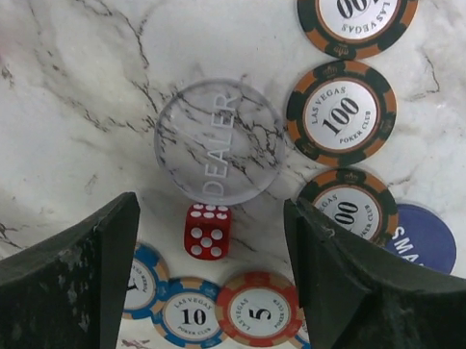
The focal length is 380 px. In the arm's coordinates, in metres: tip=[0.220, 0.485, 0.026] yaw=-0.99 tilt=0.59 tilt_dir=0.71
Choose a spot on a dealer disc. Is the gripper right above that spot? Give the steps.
Dealer disc: at (221, 141)
Spot straight below the gripper: (213, 206)
Error right in the image ≈ 0.003 m
Error up in the image ≈ 0.024 m
Image right, in the arm's axes = (cos(yaw), sin(yaw)) = (cos(-0.99), sin(-0.99)) = (0.549, -0.836)
Image up, in the arm's axes = (-sin(yaw), cos(yaw)) = (0.836, 0.549)
Move = error right * image right + error up * image up = 0.003 * (0.549, -0.836) + 0.024 * (0.836, 0.549) = (0.022, 0.011) m
Goal = tip + move = (0.220, 0.485) + (0.022, 0.011) = (0.242, 0.496) m
Distance to move = sqrt(0.022^2 + 0.011^2) = 0.025 m
Lined up (within 0.02 m)? 0.025 >= 0.02, so no
